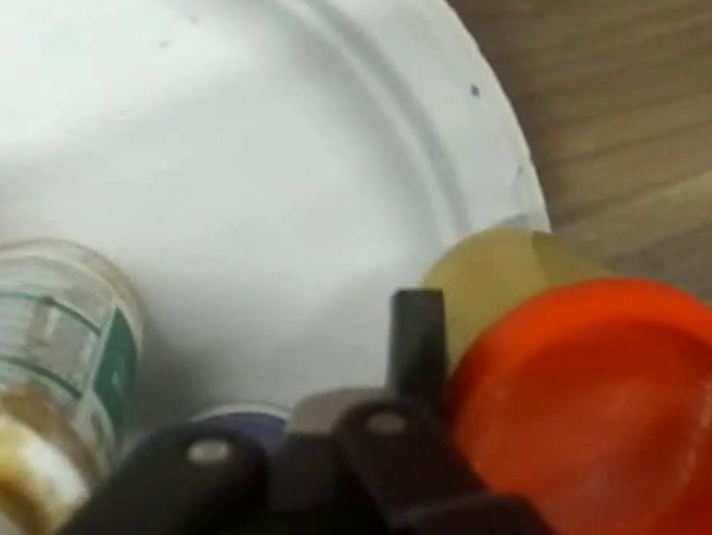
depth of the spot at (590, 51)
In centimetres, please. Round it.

23

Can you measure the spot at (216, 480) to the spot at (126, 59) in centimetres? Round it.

13

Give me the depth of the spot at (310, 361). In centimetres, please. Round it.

25

